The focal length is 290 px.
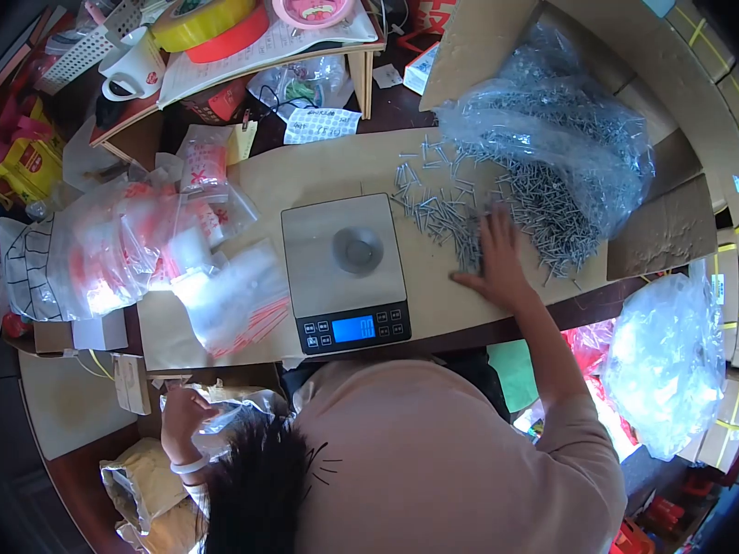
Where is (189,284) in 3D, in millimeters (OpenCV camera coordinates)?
(-294, 13, 398)

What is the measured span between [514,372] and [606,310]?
313 mm

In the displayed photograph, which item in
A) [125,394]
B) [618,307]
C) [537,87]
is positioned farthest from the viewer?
[125,394]

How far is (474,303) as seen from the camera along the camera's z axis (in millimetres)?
415

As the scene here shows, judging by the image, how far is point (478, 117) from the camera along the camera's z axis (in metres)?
0.418

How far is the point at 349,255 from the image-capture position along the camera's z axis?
0.397m

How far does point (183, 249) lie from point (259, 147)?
224 millimetres

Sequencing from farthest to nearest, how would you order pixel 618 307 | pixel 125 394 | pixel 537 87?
pixel 125 394, pixel 618 307, pixel 537 87

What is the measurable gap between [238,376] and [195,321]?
0.674 ft

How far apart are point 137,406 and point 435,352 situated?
74.8cm

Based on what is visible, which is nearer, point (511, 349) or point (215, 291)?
point (215, 291)

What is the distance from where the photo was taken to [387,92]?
469 millimetres

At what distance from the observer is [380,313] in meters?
0.408

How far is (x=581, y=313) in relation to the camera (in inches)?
17.22

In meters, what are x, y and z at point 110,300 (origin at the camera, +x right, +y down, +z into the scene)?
(-0.432, 0.041, 0.325)

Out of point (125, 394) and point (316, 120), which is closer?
point (316, 120)

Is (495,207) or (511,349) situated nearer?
(495,207)

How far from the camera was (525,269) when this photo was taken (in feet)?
1.434

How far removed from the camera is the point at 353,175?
1.451ft

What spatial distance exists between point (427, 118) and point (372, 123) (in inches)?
4.12

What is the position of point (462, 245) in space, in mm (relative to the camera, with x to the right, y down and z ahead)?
(148, -50, 436)

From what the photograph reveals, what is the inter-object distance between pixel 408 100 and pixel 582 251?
1.415 ft

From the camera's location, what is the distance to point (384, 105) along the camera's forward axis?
1.529 feet
